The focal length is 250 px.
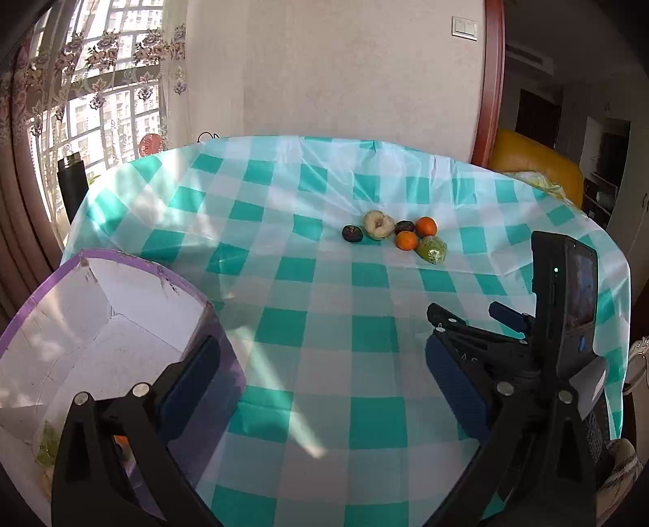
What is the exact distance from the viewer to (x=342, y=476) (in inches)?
6.34

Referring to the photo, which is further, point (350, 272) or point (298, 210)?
point (298, 210)

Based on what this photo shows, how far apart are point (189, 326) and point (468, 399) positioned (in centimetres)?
23.8

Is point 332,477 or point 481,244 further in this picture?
point 481,244

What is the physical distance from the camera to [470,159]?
2.348 feet

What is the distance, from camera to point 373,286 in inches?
14.52

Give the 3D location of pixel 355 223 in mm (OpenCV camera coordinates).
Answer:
(63, -80, 495)

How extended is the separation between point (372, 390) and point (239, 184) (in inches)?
16.80

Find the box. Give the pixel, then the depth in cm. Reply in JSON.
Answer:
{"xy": [121, 308], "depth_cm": 26.4}

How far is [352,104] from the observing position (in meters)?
0.815

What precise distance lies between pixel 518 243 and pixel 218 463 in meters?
0.592

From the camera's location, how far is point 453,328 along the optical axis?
166 millimetres

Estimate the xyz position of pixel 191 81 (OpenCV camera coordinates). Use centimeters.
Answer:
(-58.1, -79.7, 76.5)

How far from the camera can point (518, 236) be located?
1.334ft

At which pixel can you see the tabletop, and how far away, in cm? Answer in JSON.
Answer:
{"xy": [325, 292], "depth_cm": 35.3}

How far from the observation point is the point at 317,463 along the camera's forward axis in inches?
6.74

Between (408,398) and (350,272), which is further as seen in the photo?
(350,272)

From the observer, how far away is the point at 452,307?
0.335 metres

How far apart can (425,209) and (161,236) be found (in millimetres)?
492
